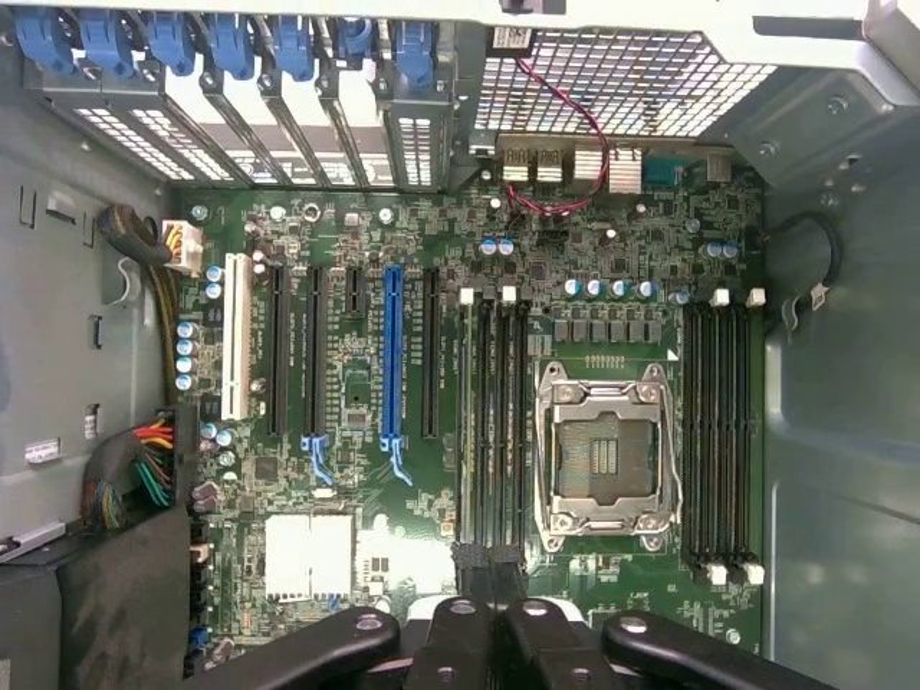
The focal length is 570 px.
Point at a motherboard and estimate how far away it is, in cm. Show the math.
Pixel: (420, 374)
Endpoints: (202, 423), (761, 411)
Apparent size = √((761 − 202)² + (423 − 411)²) = 559 px
True size ≈ 30.5 cm
Depth = focal length × true size / apparent size = 570 × 30.5 / 559 = 31.1 cm
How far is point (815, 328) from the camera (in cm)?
28.0
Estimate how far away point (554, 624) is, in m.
0.095
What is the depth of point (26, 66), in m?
0.196
